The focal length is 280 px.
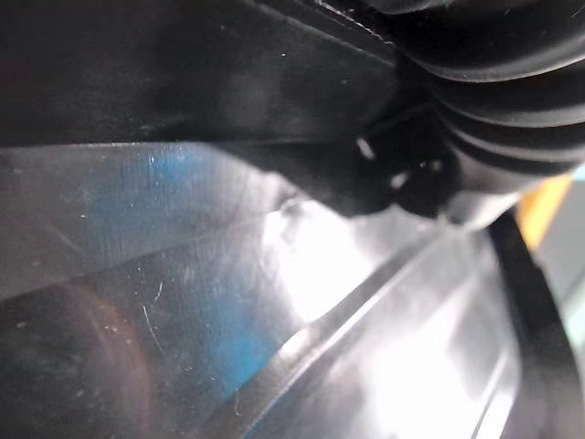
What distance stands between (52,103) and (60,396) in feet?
0.219

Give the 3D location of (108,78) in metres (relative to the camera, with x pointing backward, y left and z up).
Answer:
(-0.065, 0.045, 0.035)

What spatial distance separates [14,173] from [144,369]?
2.29 inches

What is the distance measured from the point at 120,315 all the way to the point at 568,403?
0.240 m

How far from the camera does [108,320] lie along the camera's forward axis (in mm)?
70

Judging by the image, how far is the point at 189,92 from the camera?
0.250 ft

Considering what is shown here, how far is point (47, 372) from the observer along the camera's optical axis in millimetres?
61

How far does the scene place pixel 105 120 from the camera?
2.93 inches

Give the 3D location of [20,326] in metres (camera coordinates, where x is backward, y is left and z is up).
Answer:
(-0.060, 0.062, -0.022)

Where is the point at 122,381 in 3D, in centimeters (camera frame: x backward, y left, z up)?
(-6.8, 4.4, -3.8)

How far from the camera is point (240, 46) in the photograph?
2.66 inches

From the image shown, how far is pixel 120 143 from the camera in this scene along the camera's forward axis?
0.082 metres

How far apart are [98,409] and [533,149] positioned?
0.401ft

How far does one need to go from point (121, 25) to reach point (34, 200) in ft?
0.153

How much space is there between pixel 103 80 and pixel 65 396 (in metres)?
0.073

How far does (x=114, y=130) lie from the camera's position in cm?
7.8

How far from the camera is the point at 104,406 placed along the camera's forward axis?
0.214ft

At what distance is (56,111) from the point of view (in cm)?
6.7
